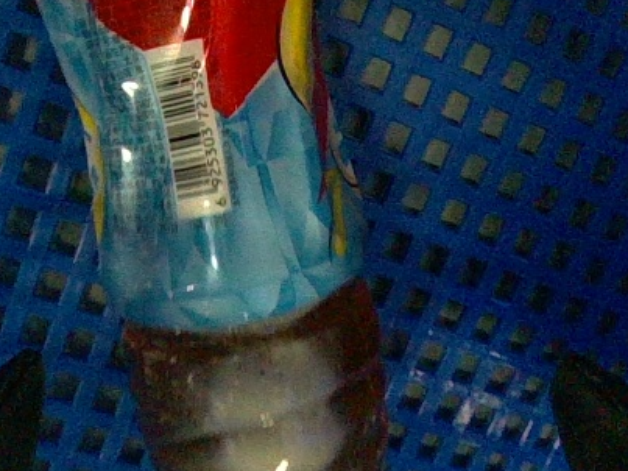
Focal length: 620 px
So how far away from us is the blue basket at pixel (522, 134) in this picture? It's roughly 19.6 cm from the lens.
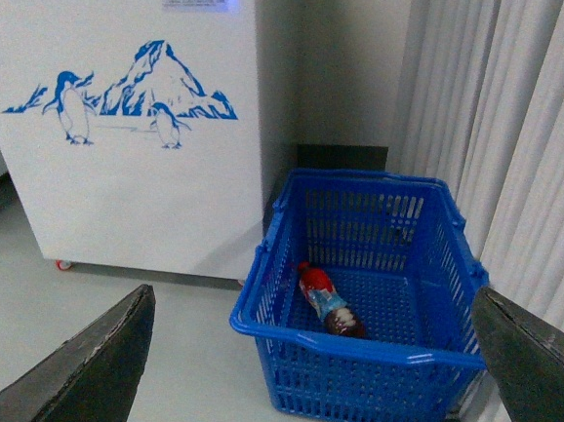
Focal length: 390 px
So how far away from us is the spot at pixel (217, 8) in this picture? It's roughly 55.4 cm from the lens.
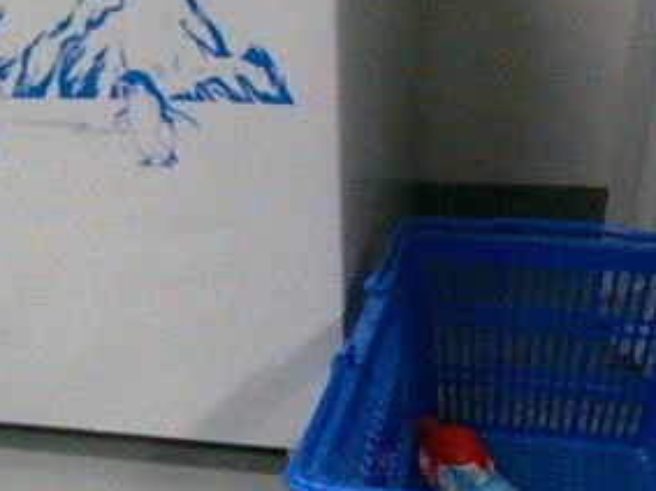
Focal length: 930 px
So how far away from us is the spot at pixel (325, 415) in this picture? It's roughly 66.5 cm from the lens.
